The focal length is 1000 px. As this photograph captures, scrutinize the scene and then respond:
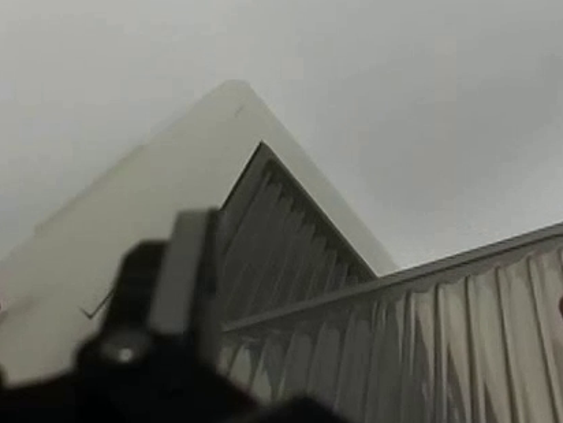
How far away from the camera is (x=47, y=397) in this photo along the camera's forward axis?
0.384 ft

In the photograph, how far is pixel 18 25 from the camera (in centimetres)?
72.9

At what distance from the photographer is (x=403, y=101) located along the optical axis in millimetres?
688

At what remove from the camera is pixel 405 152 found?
701 millimetres

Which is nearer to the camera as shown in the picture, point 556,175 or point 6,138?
point 556,175

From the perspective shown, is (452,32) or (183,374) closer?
(183,374)

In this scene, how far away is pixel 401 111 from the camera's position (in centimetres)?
69.1

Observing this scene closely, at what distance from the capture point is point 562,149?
2.218 ft

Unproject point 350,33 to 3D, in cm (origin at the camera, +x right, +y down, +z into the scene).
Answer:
(4.7, -12.2, 67.9)

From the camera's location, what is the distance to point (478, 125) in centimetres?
68.2

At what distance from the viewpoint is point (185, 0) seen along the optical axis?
69.6 centimetres

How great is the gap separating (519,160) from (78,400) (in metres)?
0.603

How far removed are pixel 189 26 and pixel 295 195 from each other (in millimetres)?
149

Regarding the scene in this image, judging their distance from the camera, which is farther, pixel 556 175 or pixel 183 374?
pixel 556 175

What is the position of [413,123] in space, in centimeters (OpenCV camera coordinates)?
(9.2, -6.1, 69.2)

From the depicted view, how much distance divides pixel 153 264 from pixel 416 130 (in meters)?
0.562

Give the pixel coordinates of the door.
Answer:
(440, 340)

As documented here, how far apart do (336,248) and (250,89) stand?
135 mm
